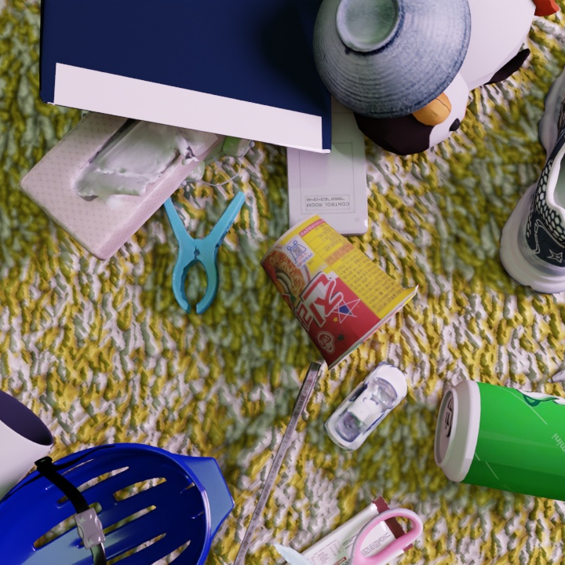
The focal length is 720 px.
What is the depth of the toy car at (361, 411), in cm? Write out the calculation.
Edges: (399, 370), (333, 443)
Physical size ≈ 8.9 cm
Size in pixels = √((399 − 333)² + (443 − 370)²) = 98 px
Distance from the camera = focal length × physical size ÷ size in pixels = 720 × 8.9 ÷ 98 = 65.4 cm
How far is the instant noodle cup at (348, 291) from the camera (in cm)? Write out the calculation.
Edges: (287, 230), (374, 332)
Physical size ≈ 11.7 cm
Size in pixels = √((374 − 287)² + (332 − 230)²) = 134 px
Distance from the camera = focal length × physical size ÷ size in pixels = 720 × 11.7 ÷ 134 = 62.9 cm
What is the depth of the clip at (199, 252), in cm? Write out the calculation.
Edges: (240, 191), (185, 311)
Physical size ≈ 12.2 cm
Size in pixels = √((240 − 185)² + (311 − 191)²) = 132 px
Distance from the camera = focal length × physical size ÷ size in pixels = 720 × 12.2 ÷ 132 = 66.5 cm
